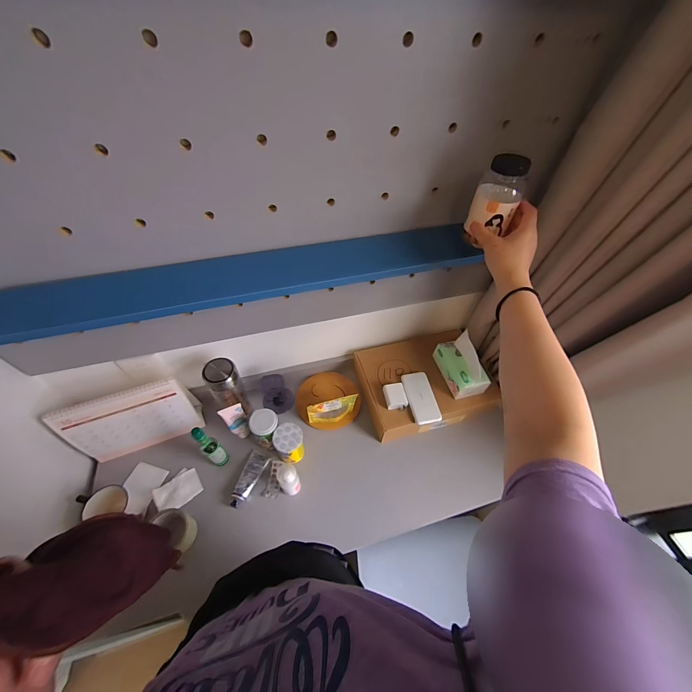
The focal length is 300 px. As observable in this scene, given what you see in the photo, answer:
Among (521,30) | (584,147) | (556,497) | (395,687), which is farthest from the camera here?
(584,147)

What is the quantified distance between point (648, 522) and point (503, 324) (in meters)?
0.76

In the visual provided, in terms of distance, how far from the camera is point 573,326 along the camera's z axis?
621 millimetres

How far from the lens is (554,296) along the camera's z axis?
0.65 m

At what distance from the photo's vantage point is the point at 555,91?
48.3 cm

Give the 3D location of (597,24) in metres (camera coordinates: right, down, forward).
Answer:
(0.356, -0.455, 0.429)

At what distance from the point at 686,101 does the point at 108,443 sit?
123.8cm

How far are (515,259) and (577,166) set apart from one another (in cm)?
27.3

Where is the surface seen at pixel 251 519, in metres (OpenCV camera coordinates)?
(-0.232, 0.424, 0.740)

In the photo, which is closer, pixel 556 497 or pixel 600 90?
pixel 556 497

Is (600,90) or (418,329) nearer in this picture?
(600,90)

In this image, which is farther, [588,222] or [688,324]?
[588,222]

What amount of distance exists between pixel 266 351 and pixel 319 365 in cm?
16.8

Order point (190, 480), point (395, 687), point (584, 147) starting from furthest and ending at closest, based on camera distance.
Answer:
point (190, 480), point (584, 147), point (395, 687)

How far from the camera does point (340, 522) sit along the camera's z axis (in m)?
0.87

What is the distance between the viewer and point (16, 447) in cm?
61.3

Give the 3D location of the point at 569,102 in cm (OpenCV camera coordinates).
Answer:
(37.2, -40.5, 50.4)

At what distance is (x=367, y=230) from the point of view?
604 millimetres

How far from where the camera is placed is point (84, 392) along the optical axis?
2.543 feet

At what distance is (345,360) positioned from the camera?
3.212 ft

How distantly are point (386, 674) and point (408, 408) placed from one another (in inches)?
24.34

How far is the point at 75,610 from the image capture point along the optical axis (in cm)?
19.6

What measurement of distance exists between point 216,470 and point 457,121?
2.957ft
